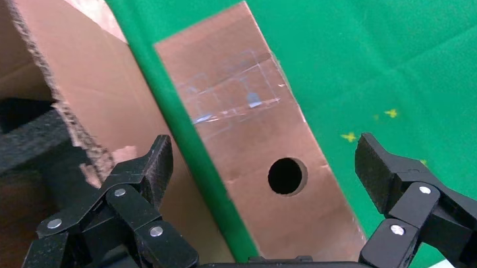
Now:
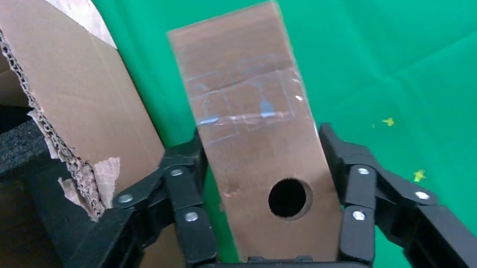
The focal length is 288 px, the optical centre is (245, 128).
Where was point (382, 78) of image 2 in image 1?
[385, 70]
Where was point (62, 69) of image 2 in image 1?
[80, 64]
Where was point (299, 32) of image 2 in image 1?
[303, 26]
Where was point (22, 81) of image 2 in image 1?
[47, 76]
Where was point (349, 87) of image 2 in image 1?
[352, 79]
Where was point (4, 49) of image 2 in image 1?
[31, 46]
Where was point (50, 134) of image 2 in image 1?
[73, 124]
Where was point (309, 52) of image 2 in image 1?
[314, 45]
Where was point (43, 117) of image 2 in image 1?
[67, 108]
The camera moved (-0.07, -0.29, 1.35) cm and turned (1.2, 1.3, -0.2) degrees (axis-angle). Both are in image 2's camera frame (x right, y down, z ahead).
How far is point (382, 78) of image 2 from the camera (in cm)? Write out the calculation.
Same point in image 1: (385, 70)
Lens distortion: small
Corrected for the turn = (385, 70) rotated by (-1.2, -1.3, 0.2) degrees = (377, 77)
Shift in x = 377 - 382 = -5 px, too small to triangulate
Estimated depth ≈ 37.2 cm
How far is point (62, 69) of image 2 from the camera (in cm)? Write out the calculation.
Same point in image 1: (80, 64)
Lens distortion: small
Corrected for the turn = (80, 64) rotated by (-1.2, -1.3, 0.2) degrees = (72, 69)
Shift in x = 72 - 62 = 10 px
Pixels from centre = 72 - 245 = -173 px
Depth = (focal length · move right - pixels from centre · move ahead) / shift = (288 · (-0.07) - (-173) · 1.35) / 10 = (-20.16 - (-233.55)) / 10 = 213.39 / 10 = 21.3 cm
